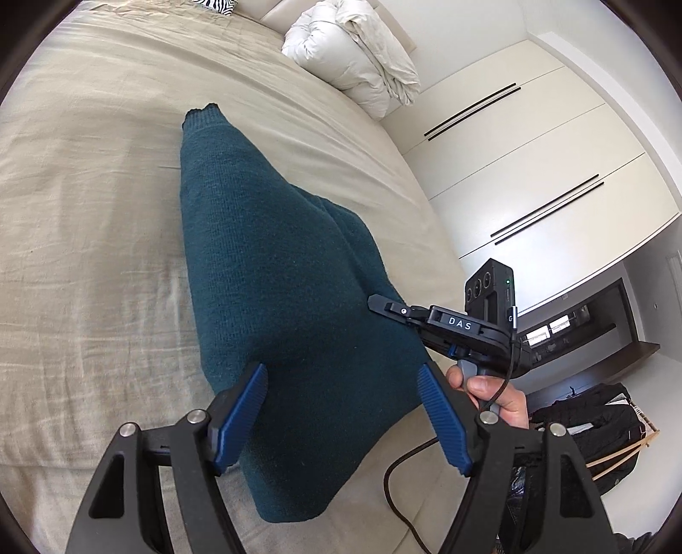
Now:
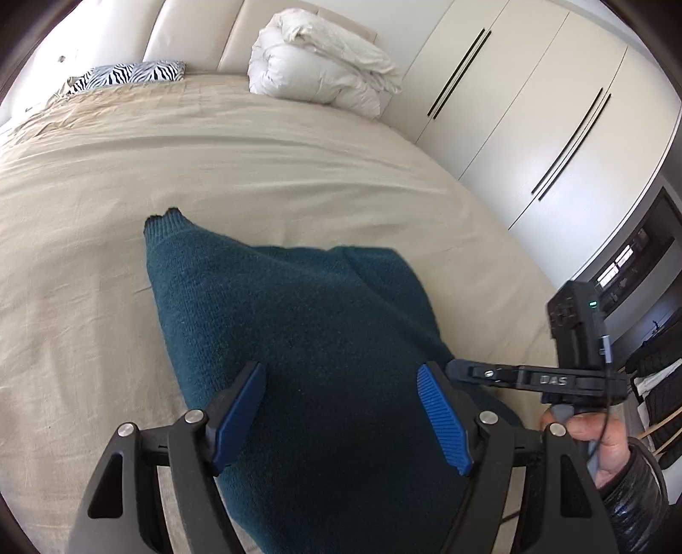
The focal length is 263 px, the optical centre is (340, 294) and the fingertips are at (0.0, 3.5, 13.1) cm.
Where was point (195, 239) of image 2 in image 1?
[232, 133]
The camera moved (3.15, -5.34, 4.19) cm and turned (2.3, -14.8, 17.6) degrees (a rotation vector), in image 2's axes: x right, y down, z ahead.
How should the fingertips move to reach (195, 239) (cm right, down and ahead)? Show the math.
Same point in image 1: (232, 133)
Lens distortion: too large to triangulate
Depth by eye ≈ 16.2 cm
Right of the camera ≈ -10.2 cm
Down from the camera ≈ -3.9 cm
Offset = (right, down, depth) − fingertips = (-10.2, -3.9, 16.2) − (0.0, 3.5, 13.1) = (-10.2, -7.4, 3.1) cm
If I closed now, would that point be between the fingertips? no
